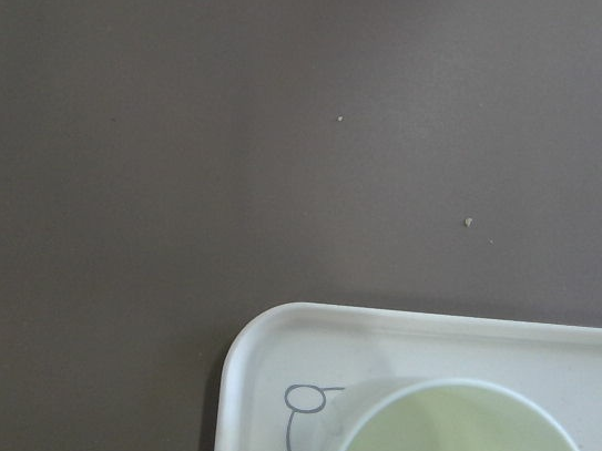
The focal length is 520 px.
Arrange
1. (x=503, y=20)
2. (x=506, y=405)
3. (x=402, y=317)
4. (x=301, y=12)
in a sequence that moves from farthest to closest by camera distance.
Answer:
(x=503, y=20) → (x=301, y=12) → (x=402, y=317) → (x=506, y=405)

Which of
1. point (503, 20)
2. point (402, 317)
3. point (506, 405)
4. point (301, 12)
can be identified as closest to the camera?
point (506, 405)

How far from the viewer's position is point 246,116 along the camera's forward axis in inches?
10.02

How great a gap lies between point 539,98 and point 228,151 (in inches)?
6.82

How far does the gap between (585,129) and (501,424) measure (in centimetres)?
17.0

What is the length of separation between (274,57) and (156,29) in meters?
0.060

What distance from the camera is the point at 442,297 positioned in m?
0.255

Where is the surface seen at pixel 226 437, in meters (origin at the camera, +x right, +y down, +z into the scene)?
(-0.031, 0.090, 0.218)

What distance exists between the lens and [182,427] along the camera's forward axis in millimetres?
222

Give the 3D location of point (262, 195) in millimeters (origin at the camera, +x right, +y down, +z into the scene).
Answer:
(-19, -14, 248)

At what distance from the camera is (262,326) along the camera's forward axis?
0.742ft

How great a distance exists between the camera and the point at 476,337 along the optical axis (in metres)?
0.250

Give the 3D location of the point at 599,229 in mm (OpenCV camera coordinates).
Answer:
(157, 2, 278)

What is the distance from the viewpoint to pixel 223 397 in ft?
0.718

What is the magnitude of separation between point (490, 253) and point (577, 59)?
129mm

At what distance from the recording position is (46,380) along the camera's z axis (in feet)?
0.707

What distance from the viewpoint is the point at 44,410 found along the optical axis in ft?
0.700

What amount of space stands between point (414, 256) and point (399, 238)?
0.037 ft

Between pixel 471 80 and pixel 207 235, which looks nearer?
pixel 207 235

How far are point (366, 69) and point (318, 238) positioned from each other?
0.311ft

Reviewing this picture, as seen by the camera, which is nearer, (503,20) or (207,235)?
(207,235)

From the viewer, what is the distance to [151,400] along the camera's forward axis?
0.727ft
